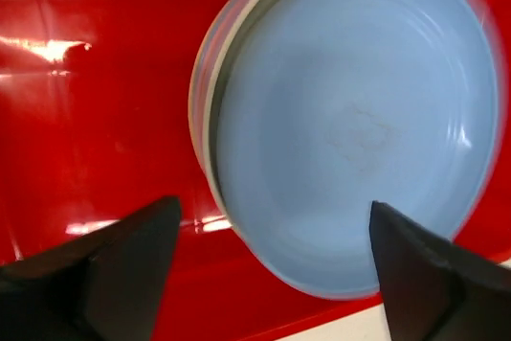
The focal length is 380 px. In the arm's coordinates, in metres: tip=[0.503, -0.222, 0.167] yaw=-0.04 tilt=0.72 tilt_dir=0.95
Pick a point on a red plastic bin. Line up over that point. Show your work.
Red plastic bin: at (97, 19)
Where the gripper would land: (229, 167)
Gap right in the picture ≈ -0.054 m
Gap up in the picture ≈ 0.076 m
Picture right, in the arm's axes = (cos(yaw), sin(yaw)) = (cos(-0.04), sin(-0.04)) = (0.999, -0.040)
Picture up, in the arm's axes = (-sin(yaw), cos(yaw)) = (0.040, 0.999)
Move = gap right × picture right + gap up × picture up = -0.054 × (0.999, -0.040) + 0.076 × (0.040, 0.999) = (-0.051, 0.078) m
Target = tip + move = (0.503, -0.222) + (-0.051, 0.078) = (0.452, -0.144) m
Distance to move = √((-0.051)² + 0.078²) = 0.093 m
Lined up before the move (within 0.02 m)? 0.093 ≥ 0.02, so no
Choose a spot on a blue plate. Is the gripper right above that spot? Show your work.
Blue plate: at (362, 98)
Where the gripper would land: (229, 167)
Gap right in the picture ≈ 0.086 m
Gap up in the picture ≈ 0.030 m
Picture right, in the arm's axes = (cos(yaw), sin(yaw)) = (cos(-0.04), sin(-0.04)) = (0.999, -0.040)
Picture up, in the arm's axes = (-sin(yaw), cos(yaw)) = (0.040, 0.999)
Move = gap right × picture right + gap up × picture up = 0.086 × (0.999, -0.040) + 0.030 × (0.040, 0.999) = (0.087, 0.027) m
Target = tip + move = (0.503, -0.222) + (0.087, 0.027) = (0.590, -0.195) m
Distance to move = √(0.087² + 0.027²) = 0.091 m
Lined up (within 0.02 m)? 0.091 ≥ 0.02, so no
